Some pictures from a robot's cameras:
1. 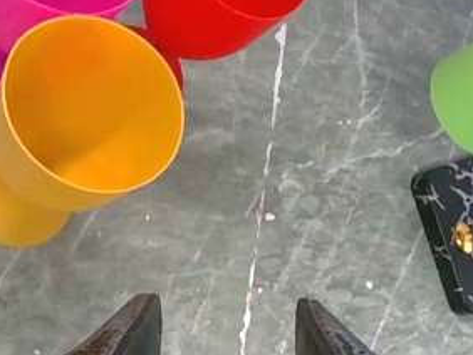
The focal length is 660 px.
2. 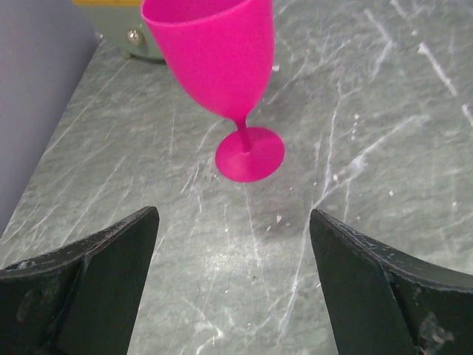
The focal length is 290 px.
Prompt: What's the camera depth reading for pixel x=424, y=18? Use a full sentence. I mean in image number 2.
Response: Pixel x=424, y=18 lies at roughly 37.7 cm from the camera.

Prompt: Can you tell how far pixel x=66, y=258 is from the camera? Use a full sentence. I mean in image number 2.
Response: The picture puts pixel x=66, y=258 at a depth of 8.0 cm.

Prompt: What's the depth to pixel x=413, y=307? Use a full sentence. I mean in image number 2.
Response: The camera is separated from pixel x=413, y=307 by 6.7 cm.

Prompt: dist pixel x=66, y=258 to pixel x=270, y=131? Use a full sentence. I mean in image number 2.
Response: distance from pixel x=66, y=258 to pixel x=270, y=131 is roughly 26.6 cm

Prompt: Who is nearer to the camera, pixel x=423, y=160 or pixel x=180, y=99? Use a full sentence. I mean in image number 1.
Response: Between pixel x=180, y=99 and pixel x=423, y=160, the nearer to the camera turns out to be pixel x=180, y=99.

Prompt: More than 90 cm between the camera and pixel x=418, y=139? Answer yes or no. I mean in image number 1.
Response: no

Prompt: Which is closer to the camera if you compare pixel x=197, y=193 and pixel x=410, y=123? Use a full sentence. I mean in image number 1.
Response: Of pixel x=197, y=193 and pixel x=410, y=123, the camera is closer to pixel x=197, y=193.

